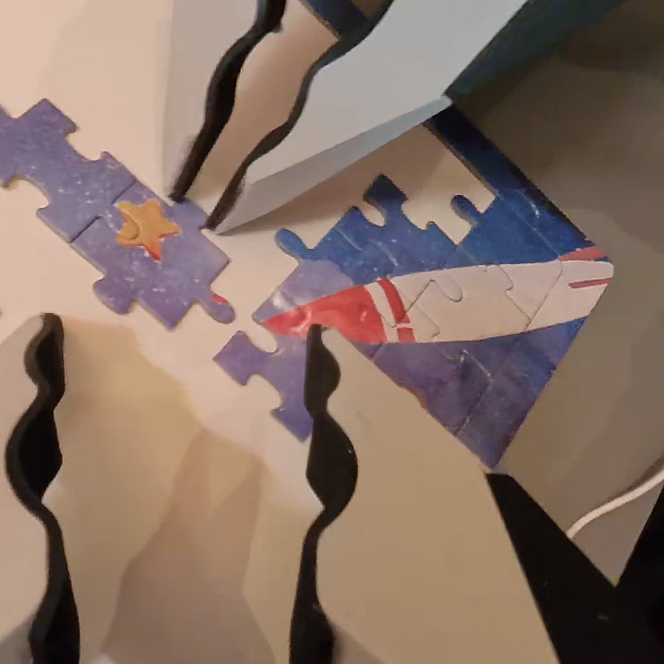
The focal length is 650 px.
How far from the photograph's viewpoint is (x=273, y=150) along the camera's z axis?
0.147 m

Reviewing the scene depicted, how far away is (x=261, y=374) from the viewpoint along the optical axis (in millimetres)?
166

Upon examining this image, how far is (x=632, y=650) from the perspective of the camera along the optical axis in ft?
0.242

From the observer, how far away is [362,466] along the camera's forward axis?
95mm

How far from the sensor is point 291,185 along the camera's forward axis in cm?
15.6

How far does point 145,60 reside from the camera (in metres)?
0.182

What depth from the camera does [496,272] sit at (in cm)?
21.6

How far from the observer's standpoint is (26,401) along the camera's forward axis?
0.318ft
